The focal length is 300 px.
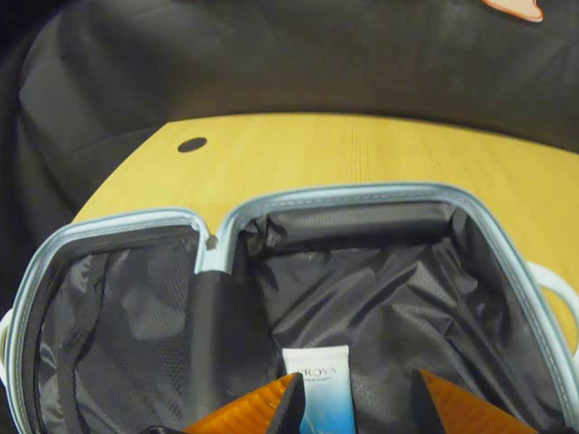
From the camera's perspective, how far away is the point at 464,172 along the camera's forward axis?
1.239 feet

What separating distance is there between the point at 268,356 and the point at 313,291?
0.076 m

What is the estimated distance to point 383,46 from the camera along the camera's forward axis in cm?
39.7

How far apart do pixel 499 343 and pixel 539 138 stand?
58.1 cm

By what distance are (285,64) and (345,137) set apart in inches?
7.41

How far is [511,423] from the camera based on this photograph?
52 millimetres

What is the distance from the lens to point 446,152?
42.1 centimetres

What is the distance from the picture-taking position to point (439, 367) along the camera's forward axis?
17.4 centimetres

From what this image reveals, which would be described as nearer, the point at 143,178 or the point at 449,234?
the point at 449,234

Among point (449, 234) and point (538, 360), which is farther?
point (449, 234)

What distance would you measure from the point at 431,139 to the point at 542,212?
0.777 ft

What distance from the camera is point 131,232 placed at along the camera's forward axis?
0.815 feet

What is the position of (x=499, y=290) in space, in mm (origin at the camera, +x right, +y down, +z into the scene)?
(160, 61, 176)

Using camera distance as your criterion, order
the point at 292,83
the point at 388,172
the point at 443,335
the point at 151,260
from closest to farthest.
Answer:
1. the point at 443,335
2. the point at 151,260
3. the point at 388,172
4. the point at 292,83

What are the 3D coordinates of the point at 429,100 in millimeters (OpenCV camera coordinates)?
(240, -258, 463)

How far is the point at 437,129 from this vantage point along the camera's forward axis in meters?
0.487

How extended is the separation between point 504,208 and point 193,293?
38.0 centimetres

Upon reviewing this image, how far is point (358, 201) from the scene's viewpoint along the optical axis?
0.811ft

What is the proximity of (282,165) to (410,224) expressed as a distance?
224 millimetres

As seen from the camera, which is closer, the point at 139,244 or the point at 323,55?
the point at 139,244

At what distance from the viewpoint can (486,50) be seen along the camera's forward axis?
34.9 cm

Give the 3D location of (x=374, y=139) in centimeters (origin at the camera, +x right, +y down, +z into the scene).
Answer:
(13.2, -14.8, 45.4)

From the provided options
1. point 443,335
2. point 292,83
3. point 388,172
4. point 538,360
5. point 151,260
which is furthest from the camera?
point 292,83
